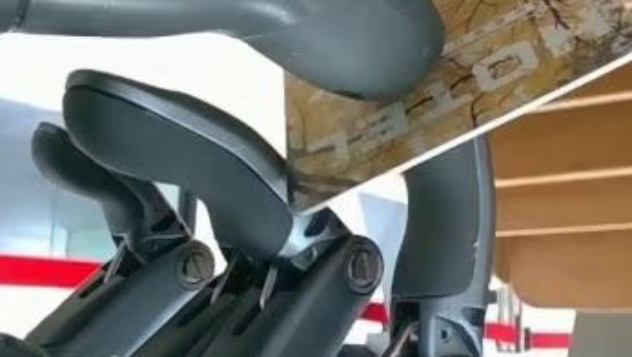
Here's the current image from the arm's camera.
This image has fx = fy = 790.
The surface at (547, 254) and the surface at (523, 157): which of them is farther from the lens?
The surface at (547, 254).

As seen in the photo, which lies farther from the camera: the surface at (569, 292) or the surface at (623, 117)?
The surface at (569, 292).

